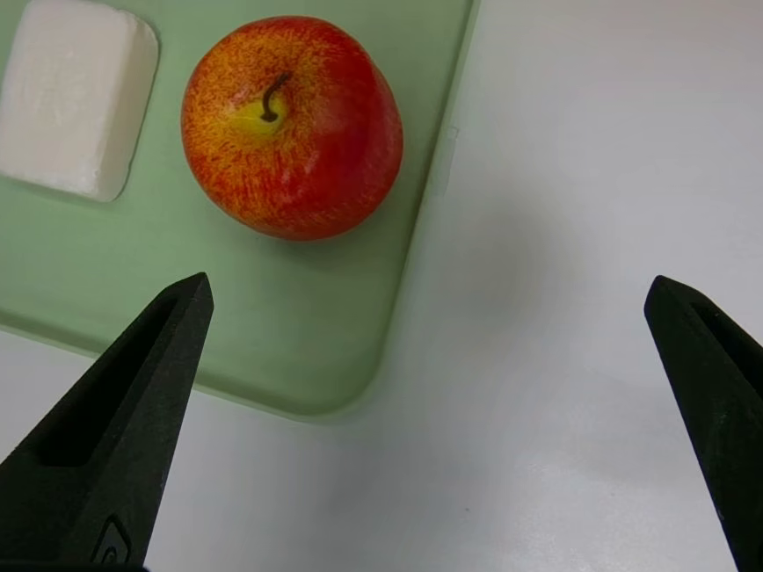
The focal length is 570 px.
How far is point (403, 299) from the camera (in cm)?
25.0
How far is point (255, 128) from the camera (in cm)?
19.9
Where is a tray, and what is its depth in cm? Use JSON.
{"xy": [26, 257], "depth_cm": 28.5}
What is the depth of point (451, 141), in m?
0.251
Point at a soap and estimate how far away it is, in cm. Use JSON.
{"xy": [81, 64], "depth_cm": 25.3}
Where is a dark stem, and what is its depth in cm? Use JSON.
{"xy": [269, 115], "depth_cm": 19.8}
